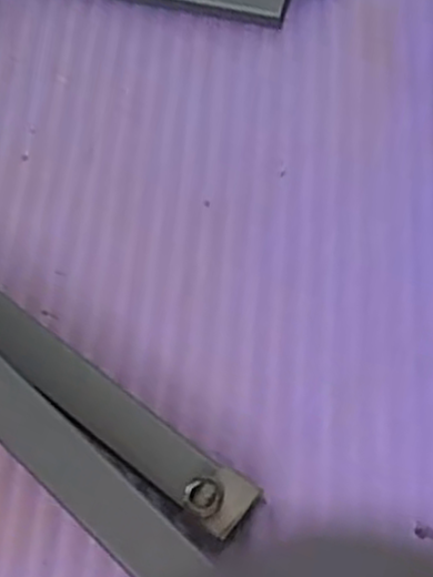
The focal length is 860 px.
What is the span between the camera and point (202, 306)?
331mm

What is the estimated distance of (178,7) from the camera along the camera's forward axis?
401mm

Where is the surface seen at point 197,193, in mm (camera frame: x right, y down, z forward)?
(-8, -38, 359)

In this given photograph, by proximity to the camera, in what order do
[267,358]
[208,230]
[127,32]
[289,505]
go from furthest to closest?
[127,32] > [208,230] > [267,358] > [289,505]

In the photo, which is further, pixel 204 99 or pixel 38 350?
pixel 204 99

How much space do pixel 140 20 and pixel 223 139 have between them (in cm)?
7.7

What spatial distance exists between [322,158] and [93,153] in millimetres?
96

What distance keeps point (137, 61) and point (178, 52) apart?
19 millimetres

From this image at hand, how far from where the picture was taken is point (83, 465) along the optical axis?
27.8 cm

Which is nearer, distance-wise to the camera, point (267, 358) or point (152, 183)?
point (267, 358)

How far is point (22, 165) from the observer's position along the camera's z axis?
376 mm

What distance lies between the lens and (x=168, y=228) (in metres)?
0.35

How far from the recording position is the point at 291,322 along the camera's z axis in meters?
0.33

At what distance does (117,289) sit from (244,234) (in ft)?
0.18

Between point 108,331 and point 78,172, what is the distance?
7.8 centimetres

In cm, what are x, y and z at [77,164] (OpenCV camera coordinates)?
(-5.8, -5.1, 37.3)

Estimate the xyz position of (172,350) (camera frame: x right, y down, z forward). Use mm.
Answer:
(-16, 23, 323)

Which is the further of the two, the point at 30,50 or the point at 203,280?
the point at 30,50

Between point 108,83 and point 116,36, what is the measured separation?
0.03 meters

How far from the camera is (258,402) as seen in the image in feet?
1.01

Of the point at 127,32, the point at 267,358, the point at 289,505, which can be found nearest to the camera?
the point at 289,505

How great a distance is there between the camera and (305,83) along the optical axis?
0.38 metres

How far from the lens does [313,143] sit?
36.2 cm
